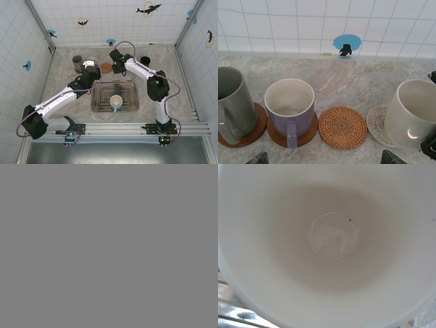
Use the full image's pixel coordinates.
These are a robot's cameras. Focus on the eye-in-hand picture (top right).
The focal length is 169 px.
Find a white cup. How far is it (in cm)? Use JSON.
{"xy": [419, 112], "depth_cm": 28.5}
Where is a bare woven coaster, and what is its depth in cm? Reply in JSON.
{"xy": [342, 127], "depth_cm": 36.7}
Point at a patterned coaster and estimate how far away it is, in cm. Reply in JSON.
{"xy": [374, 120], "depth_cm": 38.0}
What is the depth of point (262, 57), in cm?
51.0
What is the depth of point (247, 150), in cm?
32.6
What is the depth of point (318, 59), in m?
0.521
